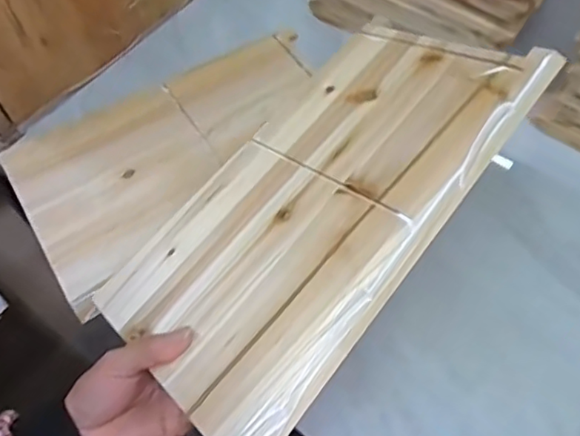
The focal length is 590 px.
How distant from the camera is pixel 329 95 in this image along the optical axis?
1.740ft

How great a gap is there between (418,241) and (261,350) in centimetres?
13.2

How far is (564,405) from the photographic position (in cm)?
51.8

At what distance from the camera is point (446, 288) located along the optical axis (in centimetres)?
57.9

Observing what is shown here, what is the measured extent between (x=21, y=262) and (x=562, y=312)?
47.02 inches

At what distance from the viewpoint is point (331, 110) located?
20.44 inches

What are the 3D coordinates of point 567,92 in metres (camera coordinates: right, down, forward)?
(0.272, -0.124, 0.603)

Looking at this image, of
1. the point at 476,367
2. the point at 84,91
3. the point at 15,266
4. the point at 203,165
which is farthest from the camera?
the point at 15,266

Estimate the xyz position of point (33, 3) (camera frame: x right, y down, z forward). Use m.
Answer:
(-0.264, -0.221, 0.589)

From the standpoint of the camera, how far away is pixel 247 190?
1.659 feet

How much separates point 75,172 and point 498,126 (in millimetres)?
423

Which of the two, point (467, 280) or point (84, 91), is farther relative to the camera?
point (84, 91)

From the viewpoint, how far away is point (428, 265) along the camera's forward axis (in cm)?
58.8

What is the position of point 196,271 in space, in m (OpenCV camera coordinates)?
(-0.076, 0.044, 0.477)

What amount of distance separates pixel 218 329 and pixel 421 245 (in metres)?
0.158

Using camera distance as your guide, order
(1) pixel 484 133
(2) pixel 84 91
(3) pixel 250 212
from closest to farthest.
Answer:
(1) pixel 484 133, (3) pixel 250 212, (2) pixel 84 91

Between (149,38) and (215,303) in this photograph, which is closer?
(215,303)

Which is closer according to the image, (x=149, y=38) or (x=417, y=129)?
(x=417, y=129)

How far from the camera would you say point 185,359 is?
429 millimetres

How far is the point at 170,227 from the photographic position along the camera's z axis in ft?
1.708

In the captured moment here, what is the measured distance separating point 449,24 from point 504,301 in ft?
0.951

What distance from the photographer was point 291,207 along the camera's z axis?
1.547ft

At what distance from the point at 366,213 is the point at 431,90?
121 millimetres
